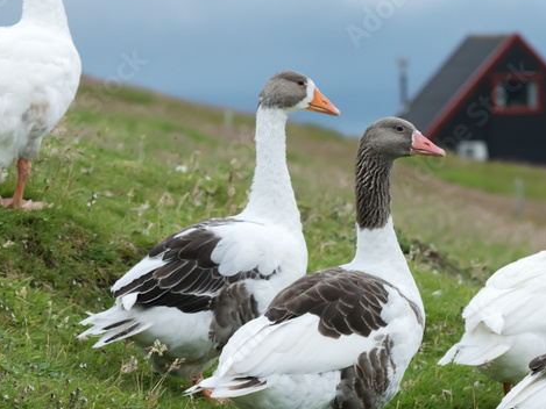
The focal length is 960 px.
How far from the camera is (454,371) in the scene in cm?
937

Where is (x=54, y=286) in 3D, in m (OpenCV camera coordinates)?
(-2.07, 0.77, 9.34)

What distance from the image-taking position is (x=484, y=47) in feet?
185

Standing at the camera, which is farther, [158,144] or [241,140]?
[158,144]

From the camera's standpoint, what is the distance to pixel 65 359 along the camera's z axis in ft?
26.0

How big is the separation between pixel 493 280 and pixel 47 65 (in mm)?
4742

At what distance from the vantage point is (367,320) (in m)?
6.80

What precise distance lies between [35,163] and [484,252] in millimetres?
9445

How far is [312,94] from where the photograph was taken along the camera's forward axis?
28.6ft

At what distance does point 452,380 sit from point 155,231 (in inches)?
142

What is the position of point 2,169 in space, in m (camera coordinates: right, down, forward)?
(-2.74, -0.37, 9.99)

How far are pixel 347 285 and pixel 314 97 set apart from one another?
2.32 meters

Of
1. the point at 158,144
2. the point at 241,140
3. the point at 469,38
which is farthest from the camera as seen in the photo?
the point at 469,38

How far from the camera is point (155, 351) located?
741 cm

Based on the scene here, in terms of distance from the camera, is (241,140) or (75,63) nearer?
(75,63)

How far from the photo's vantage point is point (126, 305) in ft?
24.5

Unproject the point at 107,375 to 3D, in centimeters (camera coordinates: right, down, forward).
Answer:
(-134, 140, 803)

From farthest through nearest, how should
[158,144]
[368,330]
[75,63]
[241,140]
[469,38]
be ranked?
[469,38] > [158,144] > [241,140] > [75,63] > [368,330]

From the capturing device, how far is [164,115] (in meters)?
44.8

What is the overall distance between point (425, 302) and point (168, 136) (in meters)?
20.7

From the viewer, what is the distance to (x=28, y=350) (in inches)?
305

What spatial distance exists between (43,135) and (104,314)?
2722 millimetres

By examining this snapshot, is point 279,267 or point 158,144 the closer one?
point 279,267
